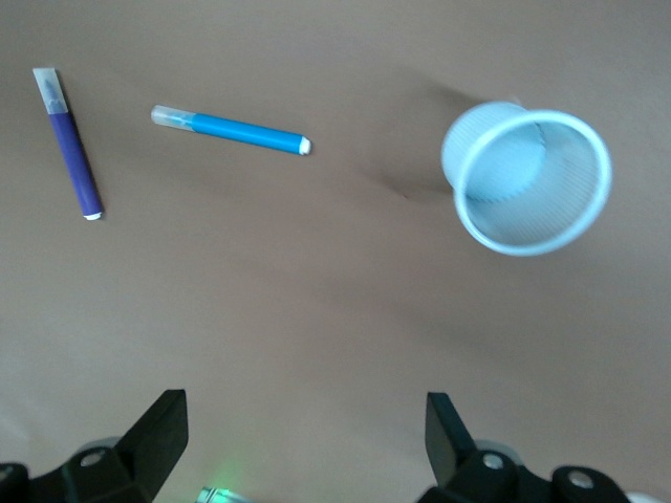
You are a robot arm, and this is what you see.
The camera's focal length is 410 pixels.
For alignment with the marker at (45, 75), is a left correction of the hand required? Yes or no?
yes
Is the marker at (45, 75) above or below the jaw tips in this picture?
above
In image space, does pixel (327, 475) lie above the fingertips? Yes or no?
no
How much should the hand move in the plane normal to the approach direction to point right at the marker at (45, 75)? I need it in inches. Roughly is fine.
9 left, then 7 up
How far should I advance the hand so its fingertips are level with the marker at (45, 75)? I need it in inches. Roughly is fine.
8
